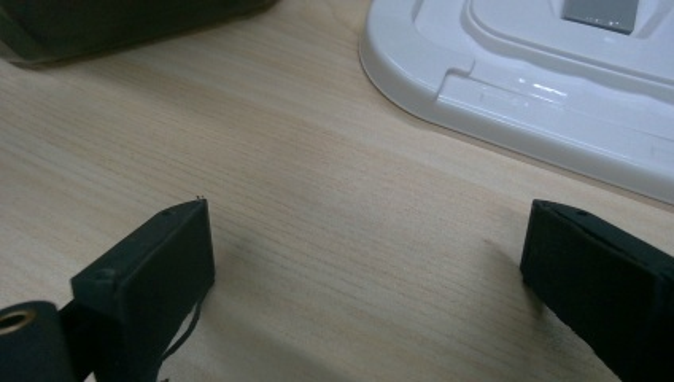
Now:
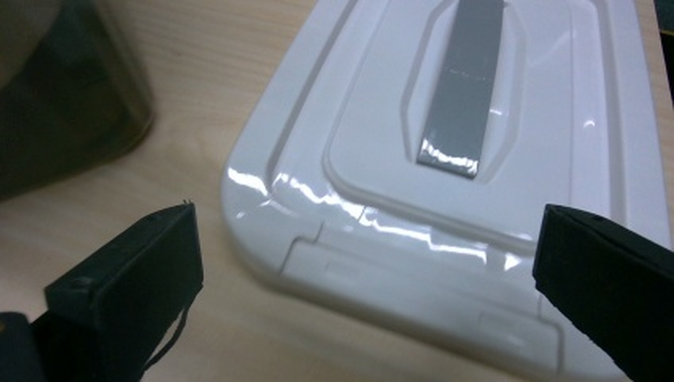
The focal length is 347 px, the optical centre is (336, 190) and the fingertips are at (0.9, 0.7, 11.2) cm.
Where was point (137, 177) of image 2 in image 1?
[273, 31]
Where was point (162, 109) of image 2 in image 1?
out of view
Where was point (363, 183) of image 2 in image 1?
[511, 32]
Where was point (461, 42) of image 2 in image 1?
out of view
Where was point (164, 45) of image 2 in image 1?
out of view
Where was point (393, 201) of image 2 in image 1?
[544, 48]
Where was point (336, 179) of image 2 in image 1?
[481, 27]
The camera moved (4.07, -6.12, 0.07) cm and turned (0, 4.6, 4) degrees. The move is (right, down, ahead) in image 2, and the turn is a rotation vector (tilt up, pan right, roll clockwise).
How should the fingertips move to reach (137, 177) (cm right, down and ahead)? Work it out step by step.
Match in image 1: (273, 31)
Lens distortion: small
Without the rotation = (273, 31) rotated by (0, -4.6, -4) degrees = (232, 34)
Disparity in y = 34 − 177 = -143 px
Pixels from centre = 34 − 190 = -156 px
Depth = (focal length × move down − pixels from centre × move ahead) / disparity = (347 × (-6.12) − (-156) × 0.07) / (-143) = (-2123.64 − (-10.92)) / (-143) = -2112.72 / (-143) = 14.8 cm
Right of the camera = (x − centre x) × depth / focal length = (137 − 336) × 14.8 / 347 = -8.5 cm
Down from the camera = (y − centre y) × depth / focal length = (177 − 190) × 14.8 / 347 = -0.6 cm
From the fingertips = (right, down, depth) − fingertips = (-8.5, -0.6, 14.8) − (0.9, 0.7, 11.2) = (-9.4, -1.3, 3.6) cm
Would the fingertips close on that exact spot? no
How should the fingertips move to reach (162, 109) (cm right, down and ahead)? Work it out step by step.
Match in image 1: out of view, so can't triangulate
Depth by eye ≈ 16.3 cm
Right of the camera = (x − centre x) × depth / focal length = (162 − 336) × 16.3 / 347 = -8.2 cm
Down from the camera = (y − centre y) × depth / focal length = (109 − 190) × 16.3 / 347 = -3.8 cm
From the fingertips = (right, down, depth) − fingertips = (-8.2, -3.8, 16.3) − (0.9, 0.7, 11.2) = (-9.1, -4.5, 5.1) cm
Would the fingertips close on that exact spot? no
